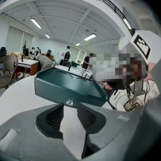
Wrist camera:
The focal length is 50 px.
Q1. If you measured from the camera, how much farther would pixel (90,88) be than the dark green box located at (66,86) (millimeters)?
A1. approximately 54 mm

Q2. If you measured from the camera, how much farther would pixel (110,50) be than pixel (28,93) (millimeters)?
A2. approximately 3393 mm

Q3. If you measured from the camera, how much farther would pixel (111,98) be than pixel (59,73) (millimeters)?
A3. approximately 864 mm

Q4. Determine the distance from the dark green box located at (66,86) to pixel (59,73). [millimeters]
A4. approximately 98 mm

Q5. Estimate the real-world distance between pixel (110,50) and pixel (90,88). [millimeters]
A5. approximately 4935 mm

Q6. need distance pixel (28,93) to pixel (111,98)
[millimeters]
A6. approximately 1400 mm

